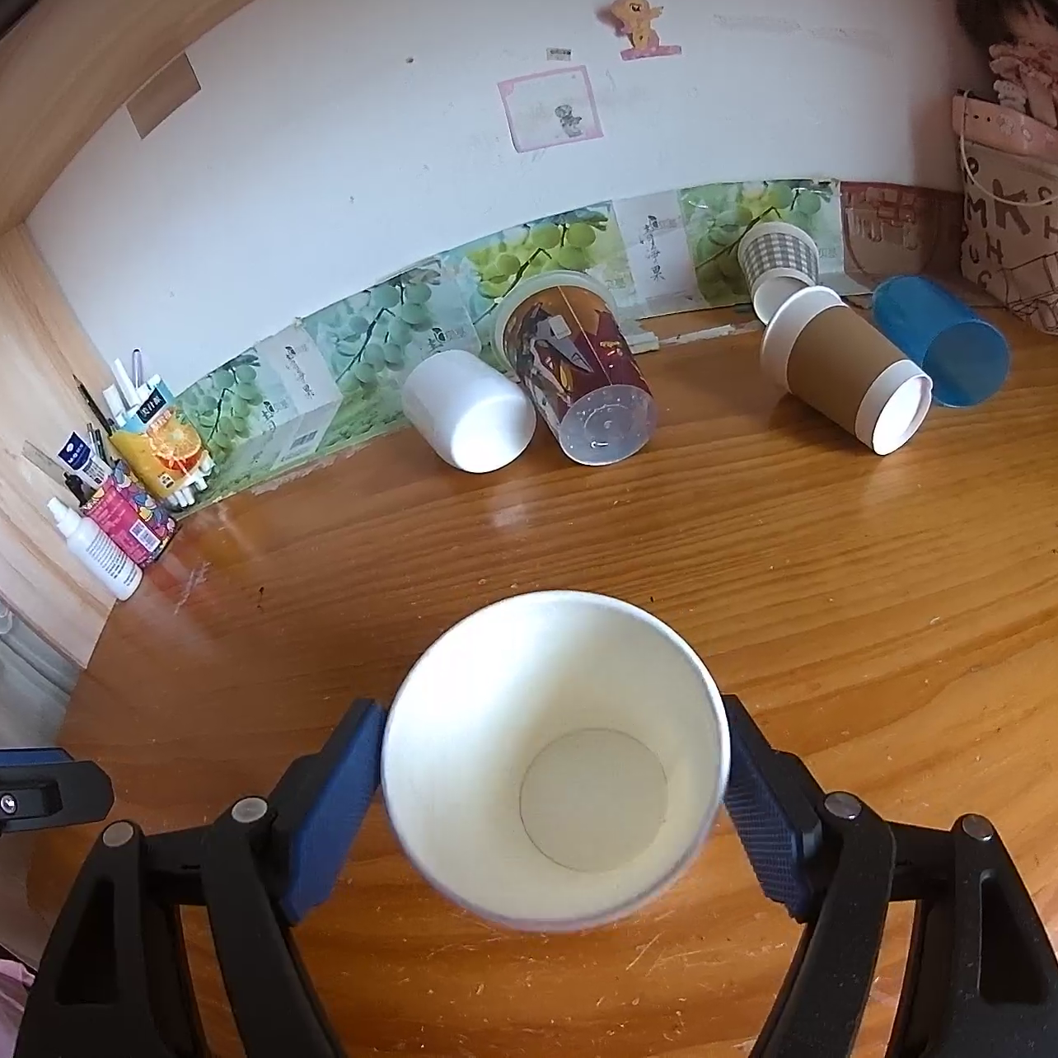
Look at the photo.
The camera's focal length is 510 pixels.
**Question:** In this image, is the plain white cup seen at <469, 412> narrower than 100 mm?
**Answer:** yes

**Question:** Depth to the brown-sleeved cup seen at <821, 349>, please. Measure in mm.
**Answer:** 219

